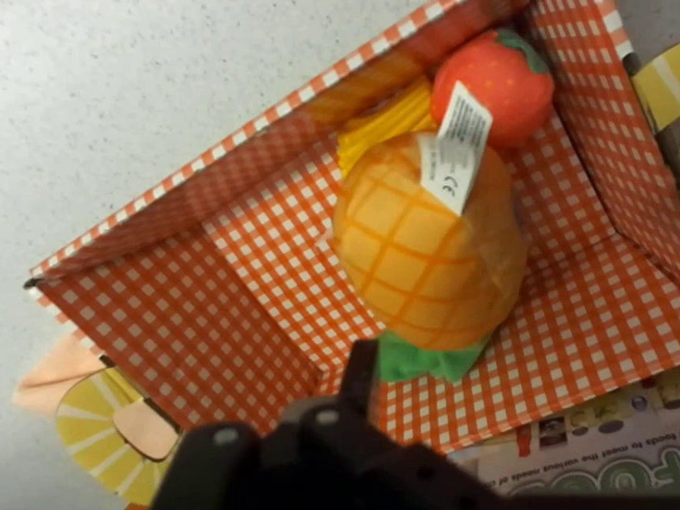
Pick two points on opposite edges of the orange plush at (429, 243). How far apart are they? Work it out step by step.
Physical size ≈ 9.5 cm
Endpoints: (402, 135), (456, 350)
Size in pixels = sqrt((456 - 402)^2 + (350 - 135)^2) = 222 px
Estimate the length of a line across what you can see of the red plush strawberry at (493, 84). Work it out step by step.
Physical size ≈ 4.9 cm
Endpoints: (444, 63), (550, 109)
Size in pixels = sqrt((550 - 444)^2 + (109 - 63)^2) = 116 px
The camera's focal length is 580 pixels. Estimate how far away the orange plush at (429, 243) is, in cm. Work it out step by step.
Depth = focal length * physical size / size in pixels = 580 * 9.5 / 222 = 24.8 cm
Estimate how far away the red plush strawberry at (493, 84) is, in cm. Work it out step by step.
Depth = focal length * physical size / size in pixels = 580 * 4.9 / 116 = 24.5 cm
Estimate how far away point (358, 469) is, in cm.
9.5
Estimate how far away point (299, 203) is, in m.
0.335
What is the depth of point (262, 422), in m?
0.344
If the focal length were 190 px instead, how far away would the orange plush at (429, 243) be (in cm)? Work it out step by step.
Depth = focal length * physical size / size in pixels = 190 * 9.5 / 222 = 8.1 cm
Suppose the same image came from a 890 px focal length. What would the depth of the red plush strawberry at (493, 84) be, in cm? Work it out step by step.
Depth = focal length * physical size / size in pixels = 890 * 4.9 / 116 = 37.6 cm
